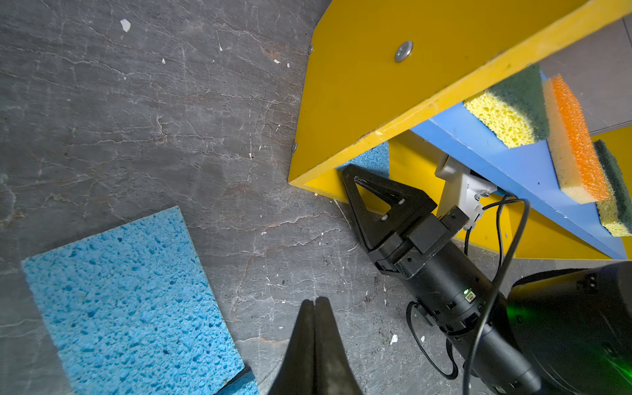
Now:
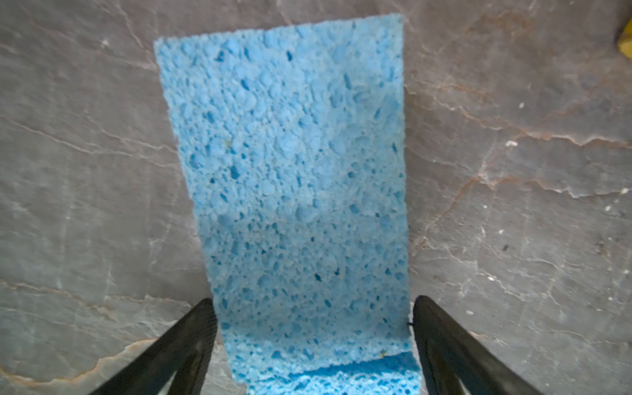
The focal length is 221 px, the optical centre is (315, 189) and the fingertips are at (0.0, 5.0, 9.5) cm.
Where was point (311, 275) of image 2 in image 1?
[160, 352]
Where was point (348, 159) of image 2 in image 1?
[167, 275]
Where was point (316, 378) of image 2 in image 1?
out of view
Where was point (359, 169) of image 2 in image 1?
[176, 277]
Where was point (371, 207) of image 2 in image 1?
[189, 293]
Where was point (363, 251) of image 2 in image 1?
[192, 321]
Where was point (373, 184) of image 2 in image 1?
[186, 282]
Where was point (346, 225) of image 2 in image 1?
[176, 311]
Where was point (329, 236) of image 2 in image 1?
[167, 322]
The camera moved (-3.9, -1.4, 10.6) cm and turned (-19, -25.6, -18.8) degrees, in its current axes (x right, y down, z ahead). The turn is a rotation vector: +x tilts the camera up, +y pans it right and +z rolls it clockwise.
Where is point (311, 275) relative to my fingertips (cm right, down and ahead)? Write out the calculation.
In image 1: (160, 352)
Lens distortion: small, but non-square pixels can throw off triangulation
Depth by eye ≈ 8.4 cm
Right of the camera ≈ -0.2 cm
Down from the camera ≈ 3.1 cm
From the fingertips = (right, down, depth) − fingertips = (-0.2, 3.1, 8.4) − (0.0, 5.0, 9.5) = (-0.2, -1.9, -1.1) cm
Would the fingertips close on that exact spot? no
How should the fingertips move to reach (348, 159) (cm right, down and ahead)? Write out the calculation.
In image 1: (167, 275)
Lens distortion: small
With the camera's turn undone = (167, 275) rotated by (19, 25.6, 18.8) degrees = (281, 164)
Shift in x = 281 − 348 = -67 px
Pixels from centre = 281 − 315 = -34 px
Depth = (focal length × move right − pixels from centre × move ahead) / shift = (221 × (-3.9) − (-34) × 10.6) / (-67) = (-861.9 − (-360.4)) / (-67) = -501.5 / (-67) = 7.5 cm
Right of the camera = (x − centre x) × depth / focal length = (348 − 315) × 7.5 / 221 = 1.1 cm
Down from the camera = (y − centre y) × depth / focal length = (159 − 189) × 7.5 / 221 = -1.0 cm
From the fingertips = (right, down, depth) − fingertips = (1.1, -1.0, 7.5) − (0.0, 5.0, 9.5) = (1.1, -6.0, -2.0) cm
Would the fingertips close on that exact spot? no
